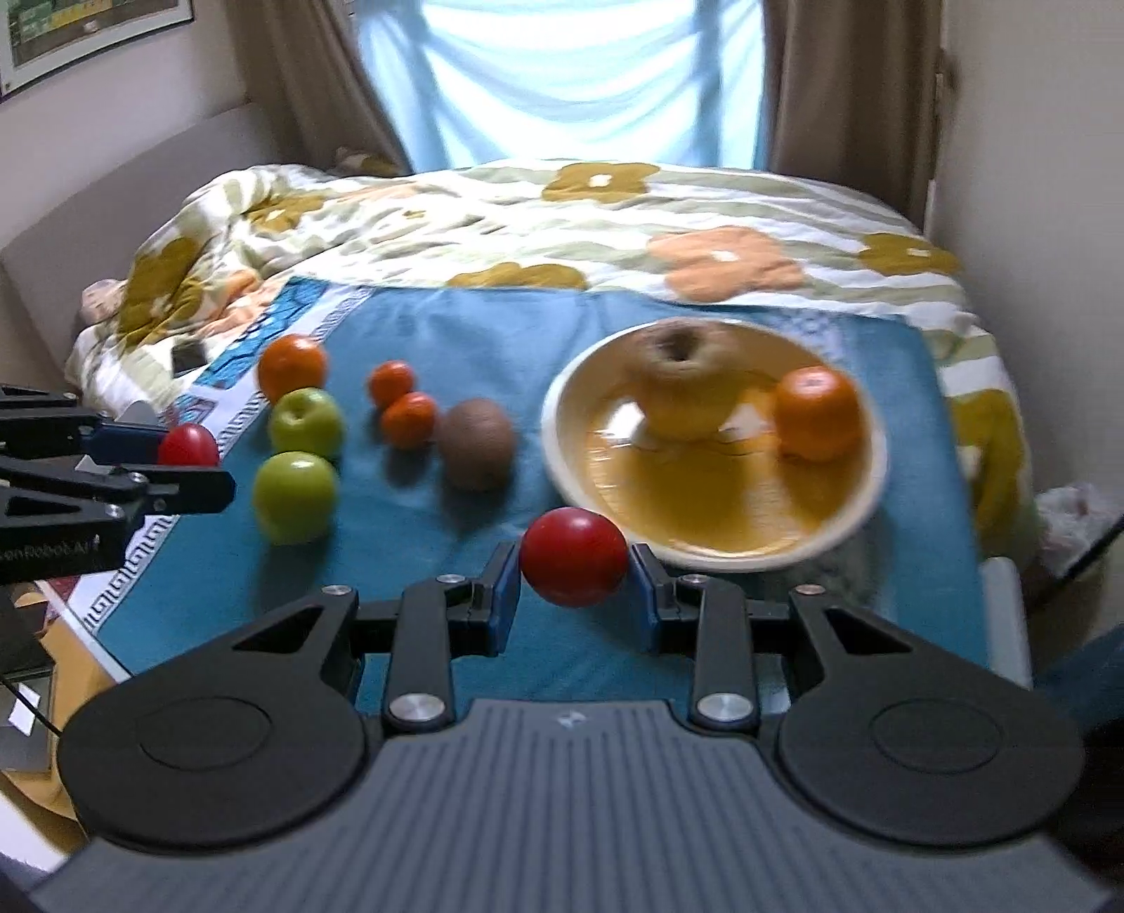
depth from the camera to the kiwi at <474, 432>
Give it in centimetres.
roughly 30.0cm
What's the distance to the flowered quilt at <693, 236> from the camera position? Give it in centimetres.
roughly 94.3cm
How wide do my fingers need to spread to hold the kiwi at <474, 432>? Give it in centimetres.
roughly 4.6cm
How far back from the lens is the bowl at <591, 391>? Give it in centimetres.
roughly 34.2cm
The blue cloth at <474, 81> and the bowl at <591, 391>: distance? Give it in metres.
roughly 1.599m
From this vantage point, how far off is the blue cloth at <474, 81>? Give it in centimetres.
roughly 142.9cm
